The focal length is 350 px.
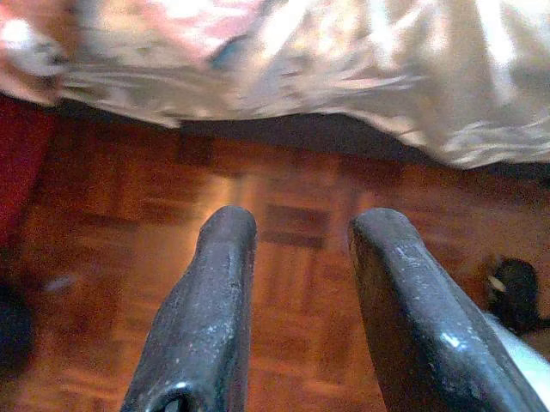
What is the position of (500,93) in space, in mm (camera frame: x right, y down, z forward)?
(200, -100, 313)

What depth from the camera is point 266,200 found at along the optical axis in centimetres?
72.7

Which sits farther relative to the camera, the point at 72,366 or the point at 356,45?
the point at 72,366

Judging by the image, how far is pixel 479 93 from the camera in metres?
0.317

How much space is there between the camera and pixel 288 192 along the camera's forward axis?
2.366 ft

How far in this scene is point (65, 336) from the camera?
0.845m

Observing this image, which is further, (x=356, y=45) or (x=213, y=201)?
(x=213, y=201)

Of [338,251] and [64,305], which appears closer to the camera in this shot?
[338,251]

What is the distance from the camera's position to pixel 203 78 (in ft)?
1.148

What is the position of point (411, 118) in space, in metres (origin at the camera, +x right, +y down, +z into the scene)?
(0.148, -0.096, 0.388)

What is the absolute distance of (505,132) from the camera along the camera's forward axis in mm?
370

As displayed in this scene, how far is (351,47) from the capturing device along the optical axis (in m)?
0.296

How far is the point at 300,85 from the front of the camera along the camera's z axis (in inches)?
13.55

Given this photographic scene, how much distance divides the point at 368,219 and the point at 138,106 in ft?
1.351

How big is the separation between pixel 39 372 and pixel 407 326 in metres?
1.055

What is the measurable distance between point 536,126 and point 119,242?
2.680ft

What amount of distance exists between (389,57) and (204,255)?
286mm

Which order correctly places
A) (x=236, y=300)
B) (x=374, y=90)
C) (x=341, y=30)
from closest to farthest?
(x=236, y=300) < (x=341, y=30) < (x=374, y=90)

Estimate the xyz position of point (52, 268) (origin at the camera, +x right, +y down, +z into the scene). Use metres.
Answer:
(-0.543, 0.153, 0.852)

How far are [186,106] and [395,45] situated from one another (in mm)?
245

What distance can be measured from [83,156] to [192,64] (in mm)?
650

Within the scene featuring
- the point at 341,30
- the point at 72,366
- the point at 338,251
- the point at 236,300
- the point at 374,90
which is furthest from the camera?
the point at 72,366

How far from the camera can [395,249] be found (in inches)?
2.96
